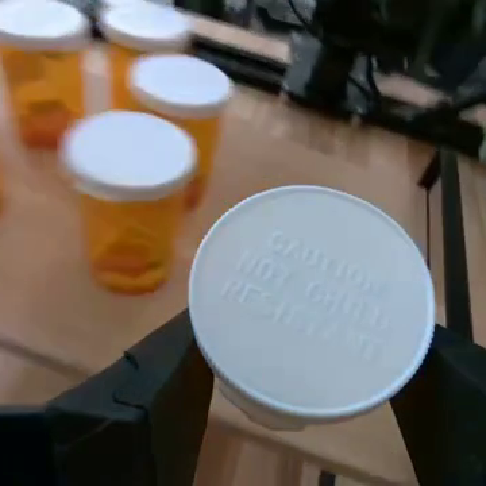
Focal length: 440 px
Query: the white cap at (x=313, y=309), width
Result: It's about 4.4 cm across.
